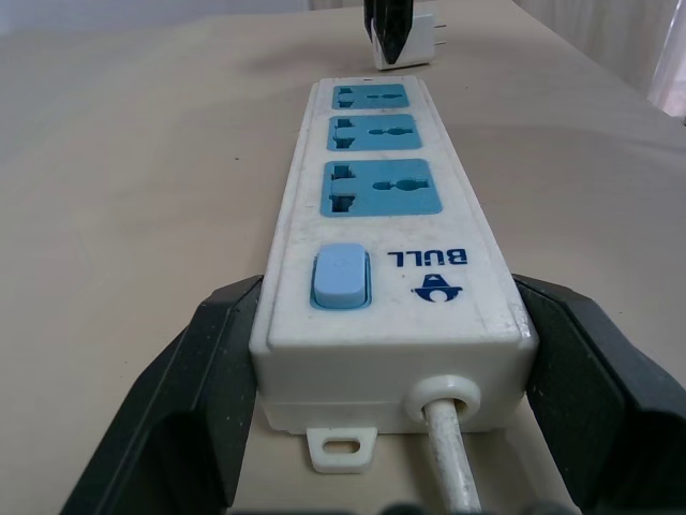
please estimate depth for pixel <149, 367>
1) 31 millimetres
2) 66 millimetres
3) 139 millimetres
2) 66 millimetres
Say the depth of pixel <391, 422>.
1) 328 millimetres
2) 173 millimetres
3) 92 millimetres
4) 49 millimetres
3) 92 millimetres
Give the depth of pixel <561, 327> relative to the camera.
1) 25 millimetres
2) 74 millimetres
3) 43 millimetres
2) 74 millimetres
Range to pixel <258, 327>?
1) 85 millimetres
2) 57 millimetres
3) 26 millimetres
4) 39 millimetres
1) 85 millimetres
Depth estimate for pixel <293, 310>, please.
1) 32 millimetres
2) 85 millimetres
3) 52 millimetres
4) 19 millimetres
2) 85 millimetres
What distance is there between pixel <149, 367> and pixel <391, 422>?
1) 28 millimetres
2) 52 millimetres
2) 52 millimetres
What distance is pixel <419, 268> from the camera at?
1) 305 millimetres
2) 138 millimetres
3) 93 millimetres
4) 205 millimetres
3) 93 millimetres
